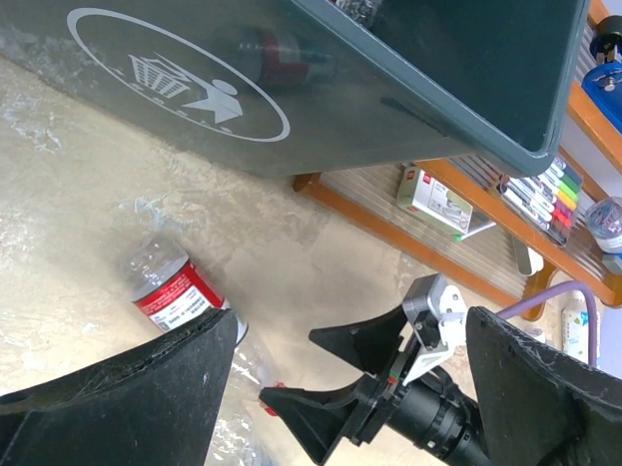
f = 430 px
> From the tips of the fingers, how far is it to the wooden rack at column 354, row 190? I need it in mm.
421
